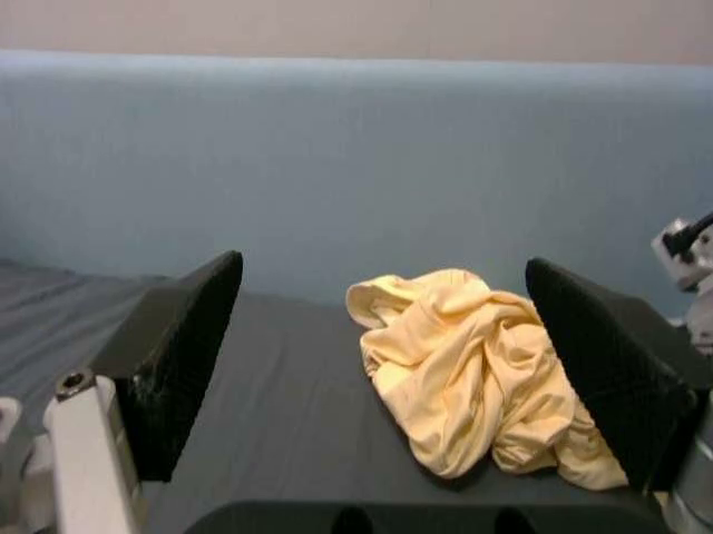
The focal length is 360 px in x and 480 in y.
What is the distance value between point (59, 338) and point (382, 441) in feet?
1.621

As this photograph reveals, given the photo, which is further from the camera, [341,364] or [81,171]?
[81,171]

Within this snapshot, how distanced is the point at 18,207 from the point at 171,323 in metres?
1.044

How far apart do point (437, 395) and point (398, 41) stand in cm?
60.7

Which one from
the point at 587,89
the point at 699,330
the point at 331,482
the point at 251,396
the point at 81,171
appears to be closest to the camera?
the point at 699,330

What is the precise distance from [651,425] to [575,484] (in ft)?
1.208

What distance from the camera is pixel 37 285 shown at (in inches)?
27.78

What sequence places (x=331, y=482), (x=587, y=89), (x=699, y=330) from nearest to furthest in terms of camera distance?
(x=699, y=330), (x=331, y=482), (x=587, y=89)

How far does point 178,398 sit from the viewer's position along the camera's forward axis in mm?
85

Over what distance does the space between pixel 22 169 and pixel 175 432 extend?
1022mm

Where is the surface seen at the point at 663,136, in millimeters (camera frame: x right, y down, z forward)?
(548, -177, 631)

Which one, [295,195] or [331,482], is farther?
[295,195]

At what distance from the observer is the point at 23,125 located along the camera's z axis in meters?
0.780

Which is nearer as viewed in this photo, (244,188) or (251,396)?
(251,396)

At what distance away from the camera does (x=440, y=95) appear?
66.8cm

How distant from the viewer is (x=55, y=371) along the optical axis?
1.564 ft

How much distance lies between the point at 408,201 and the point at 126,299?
54.8 centimetres

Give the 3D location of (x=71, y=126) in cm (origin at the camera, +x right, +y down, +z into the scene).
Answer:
(-60.3, -23.1, 76.6)

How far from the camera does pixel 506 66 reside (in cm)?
67.5

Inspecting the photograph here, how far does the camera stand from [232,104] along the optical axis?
71.6 cm

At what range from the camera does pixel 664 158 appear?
63.7 centimetres

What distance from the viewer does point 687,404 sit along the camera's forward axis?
2.86 inches

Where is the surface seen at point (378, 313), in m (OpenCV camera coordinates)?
(0.040, 0.052, 0.574)
